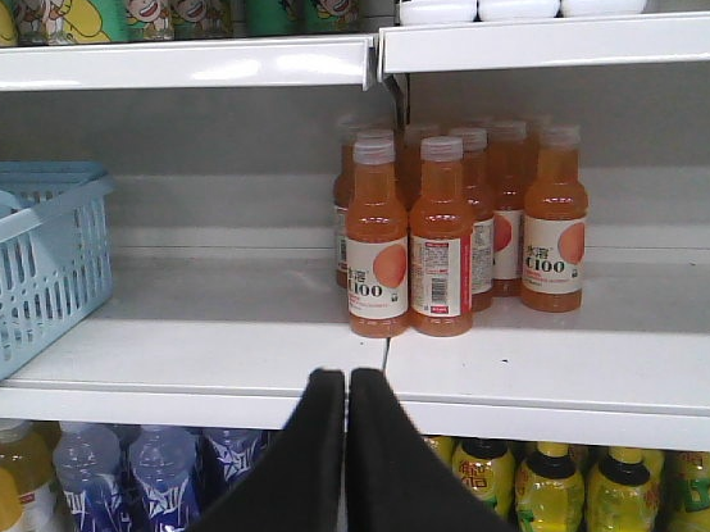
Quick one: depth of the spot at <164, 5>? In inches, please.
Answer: About 22.7 inches
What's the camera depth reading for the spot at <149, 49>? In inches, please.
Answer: About 17.9 inches
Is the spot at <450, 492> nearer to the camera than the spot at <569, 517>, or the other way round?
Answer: The spot at <450, 492>
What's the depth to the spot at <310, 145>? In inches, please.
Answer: About 32.7 inches
